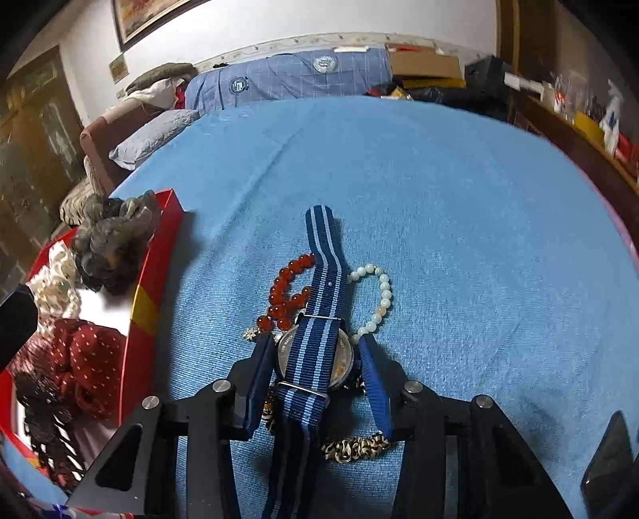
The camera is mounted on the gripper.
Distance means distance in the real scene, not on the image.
1. The point at (392, 230) from the point at (297, 185), distance?
10 centimeters.
2. The point at (382, 149) from the point at (120, 327), distance?
31 centimeters.
3. The point at (427, 107) from the point at (485, 356), distance?
46 centimeters.
4. is the point at (392, 230) closer than 9.4 centimeters to the camera
Return a boolean.
False
5. I need to know which of the point at (401, 286) and the point at (382, 149) is farther from the camera.
The point at (382, 149).
6. Does the camera see the point at (120, 327) at a greater distance than the point at (427, 107)? Return a boolean.
False
7. For this photo, is the point at (485, 356) or the point at (297, 185) closer to the camera?
The point at (485, 356).
